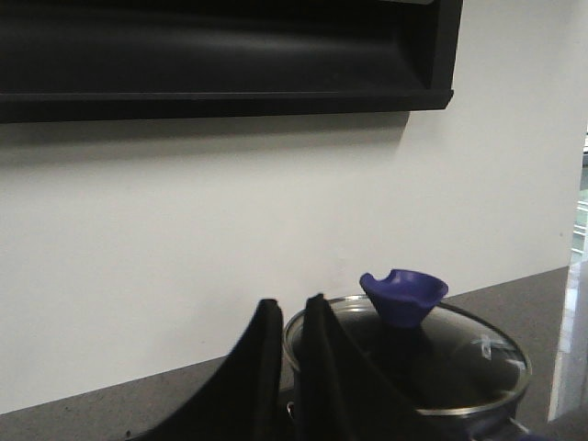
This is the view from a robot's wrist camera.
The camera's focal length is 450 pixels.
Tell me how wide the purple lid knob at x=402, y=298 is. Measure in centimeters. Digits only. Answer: 4.8
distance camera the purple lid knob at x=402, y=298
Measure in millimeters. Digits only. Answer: 296
